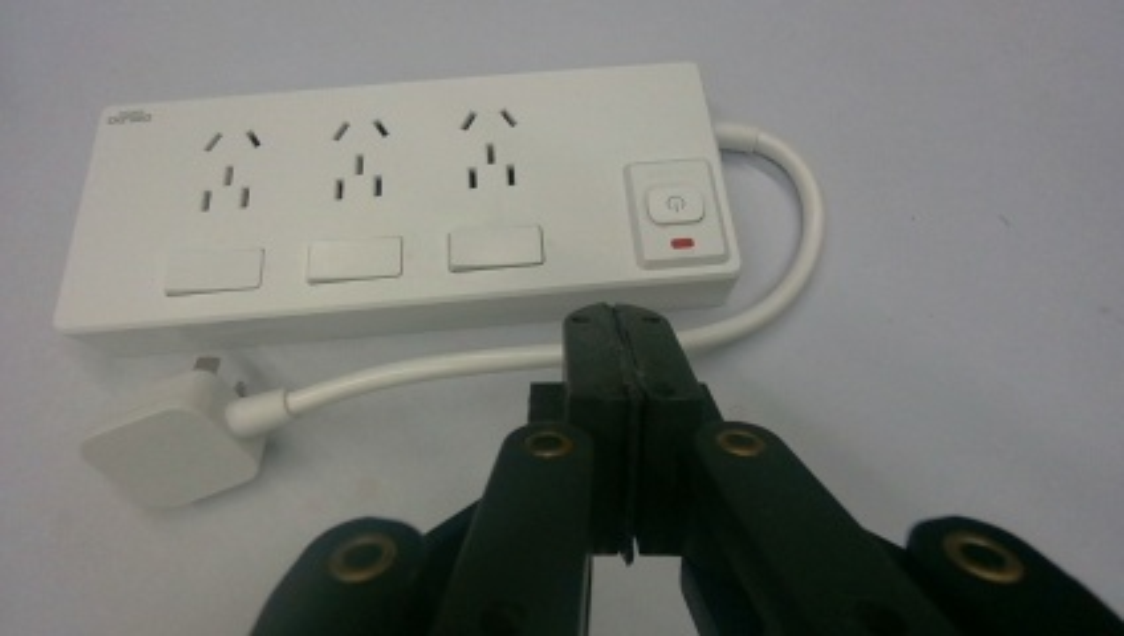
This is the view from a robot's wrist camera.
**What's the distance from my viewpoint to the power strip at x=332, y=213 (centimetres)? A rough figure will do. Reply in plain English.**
In camera coordinates, the power strip at x=332, y=213 has a depth of 19 cm.

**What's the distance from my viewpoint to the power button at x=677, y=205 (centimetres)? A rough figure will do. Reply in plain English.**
In camera coordinates, the power button at x=677, y=205 has a depth of 18 cm.

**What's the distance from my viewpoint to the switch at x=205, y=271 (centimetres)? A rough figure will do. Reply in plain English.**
In camera coordinates, the switch at x=205, y=271 has a depth of 18 cm.

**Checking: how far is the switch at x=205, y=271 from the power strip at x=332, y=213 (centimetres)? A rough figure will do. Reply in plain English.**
The distance separating the switch at x=205, y=271 and the power strip at x=332, y=213 is roughly 4 cm.

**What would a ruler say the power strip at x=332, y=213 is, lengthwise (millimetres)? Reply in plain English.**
Measured end to end, the power strip at x=332, y=213 is approximately 213 mm.

